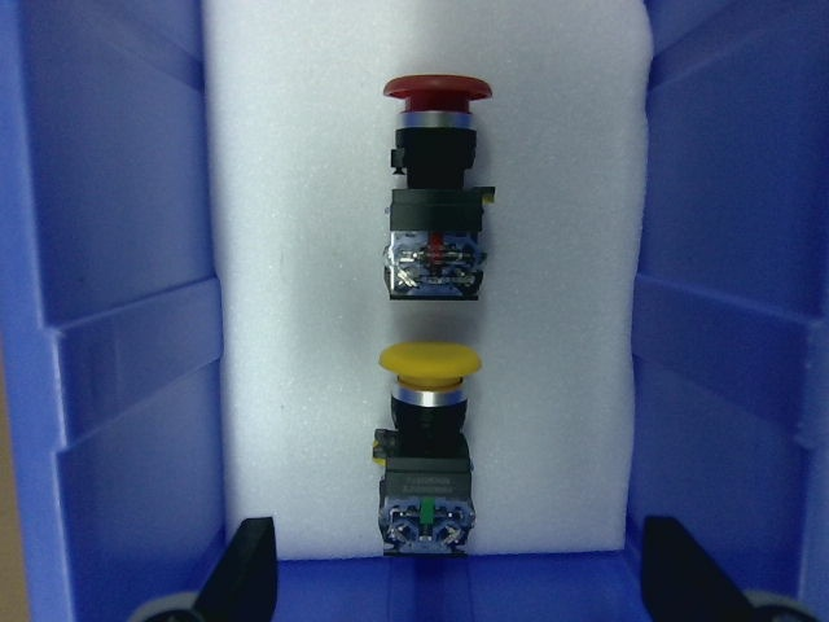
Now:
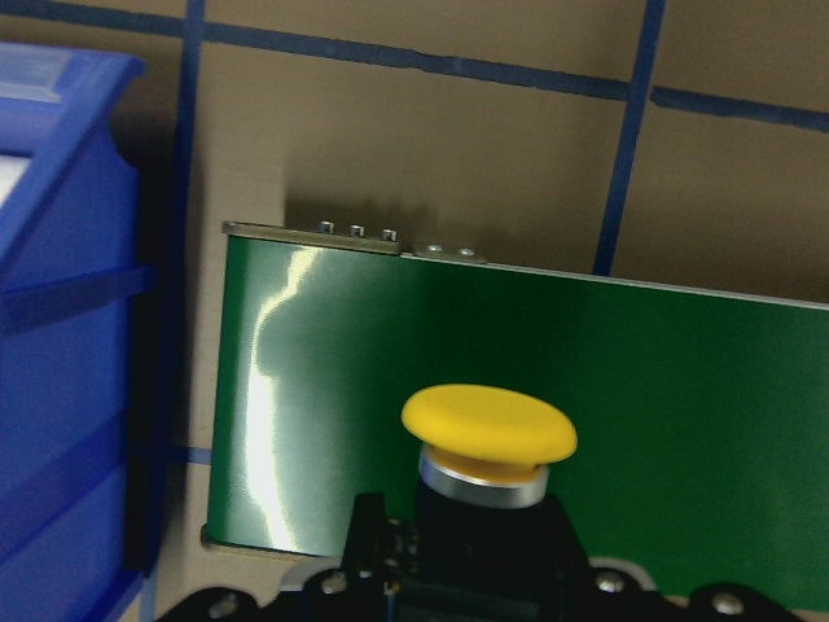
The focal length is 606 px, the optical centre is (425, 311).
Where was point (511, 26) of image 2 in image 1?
out of view
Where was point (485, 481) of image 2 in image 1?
moved
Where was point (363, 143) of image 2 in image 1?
out of view
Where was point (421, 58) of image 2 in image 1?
out of view
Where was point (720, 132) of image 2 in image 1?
out of view
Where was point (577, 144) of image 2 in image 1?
out of view
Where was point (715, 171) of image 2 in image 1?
out of view
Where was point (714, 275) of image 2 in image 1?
out of view
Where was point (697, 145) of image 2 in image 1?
out of view
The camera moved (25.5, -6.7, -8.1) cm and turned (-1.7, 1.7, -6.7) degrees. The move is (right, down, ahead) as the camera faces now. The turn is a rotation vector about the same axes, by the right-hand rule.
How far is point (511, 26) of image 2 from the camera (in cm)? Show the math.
Same point in image 1: out of view, so can't triangulate
Depth by eye ~ 32.4 cm
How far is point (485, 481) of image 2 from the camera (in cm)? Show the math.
Same point in image 1: it moved, so can't triangulate
Depth by eye ~ 14.2 cm
